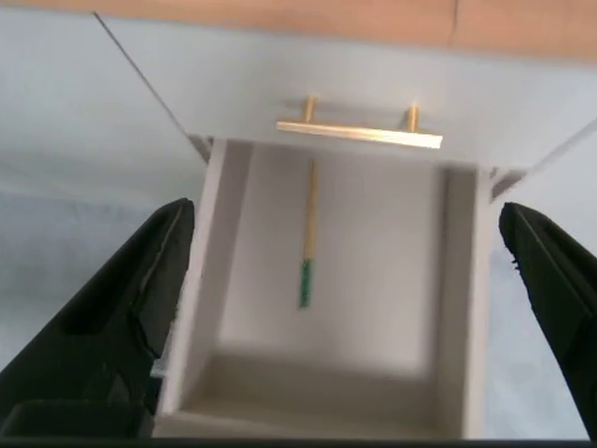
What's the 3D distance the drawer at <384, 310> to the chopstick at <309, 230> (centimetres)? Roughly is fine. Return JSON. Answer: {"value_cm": 17}
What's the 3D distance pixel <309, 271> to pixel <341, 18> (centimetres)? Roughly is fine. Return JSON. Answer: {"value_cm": 42}
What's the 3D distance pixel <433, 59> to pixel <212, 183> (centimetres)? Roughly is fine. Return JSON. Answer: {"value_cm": 31}
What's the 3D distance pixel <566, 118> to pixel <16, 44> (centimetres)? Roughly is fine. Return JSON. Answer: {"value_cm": 46}
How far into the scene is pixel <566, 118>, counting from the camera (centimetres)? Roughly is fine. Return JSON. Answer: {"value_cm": 35}
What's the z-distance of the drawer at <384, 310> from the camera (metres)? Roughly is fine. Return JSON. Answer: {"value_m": 0.60}
